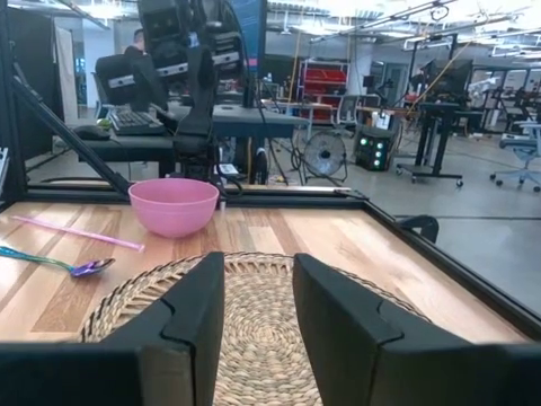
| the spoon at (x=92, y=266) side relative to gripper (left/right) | left |
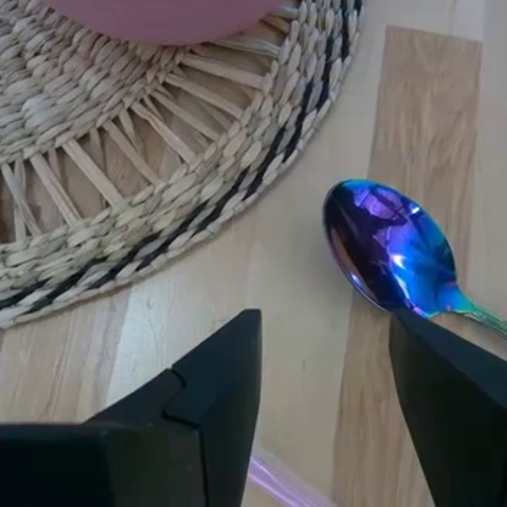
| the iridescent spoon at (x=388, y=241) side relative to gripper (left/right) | right |
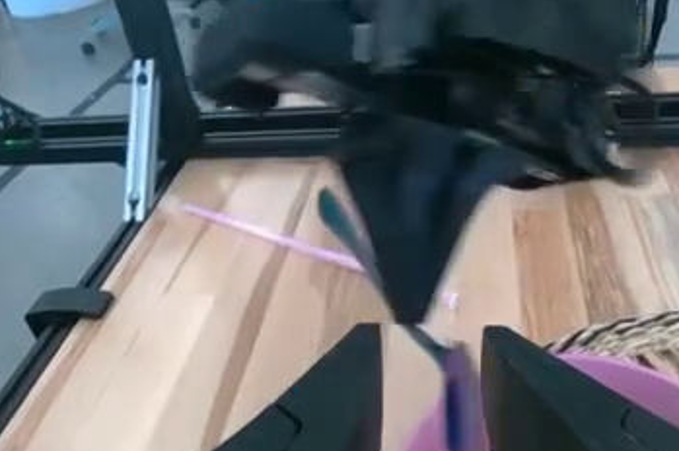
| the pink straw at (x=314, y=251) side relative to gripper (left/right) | left |
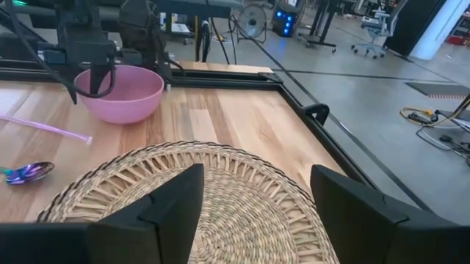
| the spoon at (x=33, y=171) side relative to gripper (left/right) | left |
